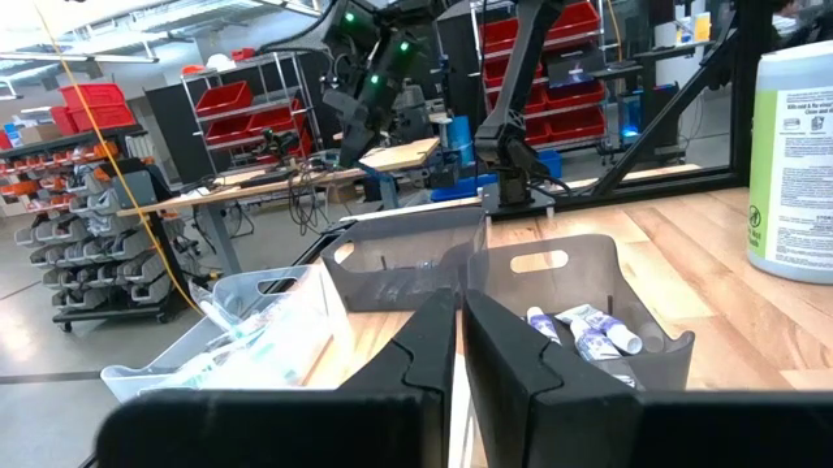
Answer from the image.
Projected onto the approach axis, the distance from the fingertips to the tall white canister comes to 28.3 cm.
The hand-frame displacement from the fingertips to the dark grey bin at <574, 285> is 14.7 cm to the right, 13.8 cm down and 29.4 cm forward.
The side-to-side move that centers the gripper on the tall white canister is 33.1 cm to the right.
